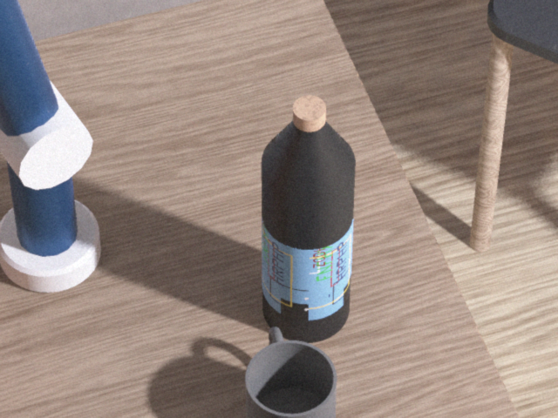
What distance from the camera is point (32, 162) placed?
7.383 feet

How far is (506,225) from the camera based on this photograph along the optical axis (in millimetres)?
3261

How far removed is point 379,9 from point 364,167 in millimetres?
1023

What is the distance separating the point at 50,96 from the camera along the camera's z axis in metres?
2.23

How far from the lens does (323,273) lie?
7.513 ft

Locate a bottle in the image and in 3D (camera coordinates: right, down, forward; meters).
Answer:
(307, 225), at (0.026, 0.016, 2.226)

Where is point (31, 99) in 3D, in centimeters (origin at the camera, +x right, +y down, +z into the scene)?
(-22.8, -10.1, 220.5)

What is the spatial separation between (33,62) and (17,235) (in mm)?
285

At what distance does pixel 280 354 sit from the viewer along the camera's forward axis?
7.520 feet

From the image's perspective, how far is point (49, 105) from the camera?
7.326 ft

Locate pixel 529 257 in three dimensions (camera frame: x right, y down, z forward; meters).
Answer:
(0.339, 0.065, 3.228)

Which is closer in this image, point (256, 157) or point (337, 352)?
point (337, 352)

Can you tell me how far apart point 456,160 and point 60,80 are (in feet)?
2.91

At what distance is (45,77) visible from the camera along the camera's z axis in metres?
2.22

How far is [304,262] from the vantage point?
2271 mm

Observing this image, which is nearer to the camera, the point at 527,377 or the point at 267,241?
the point at 267,241

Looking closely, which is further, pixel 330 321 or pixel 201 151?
pixel 201 151

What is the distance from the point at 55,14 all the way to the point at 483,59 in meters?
1.00
